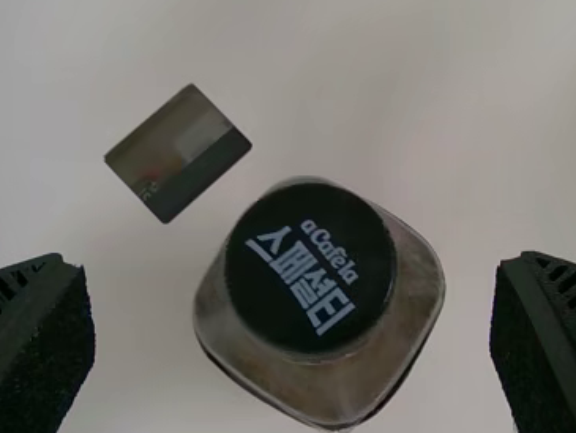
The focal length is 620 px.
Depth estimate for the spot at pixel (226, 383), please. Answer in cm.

29.3

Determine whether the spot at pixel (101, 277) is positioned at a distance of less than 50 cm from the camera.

Yes.

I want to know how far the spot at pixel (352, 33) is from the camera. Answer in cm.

33.3

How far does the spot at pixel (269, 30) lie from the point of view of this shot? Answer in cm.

33.8

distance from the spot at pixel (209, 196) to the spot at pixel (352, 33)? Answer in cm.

11.8

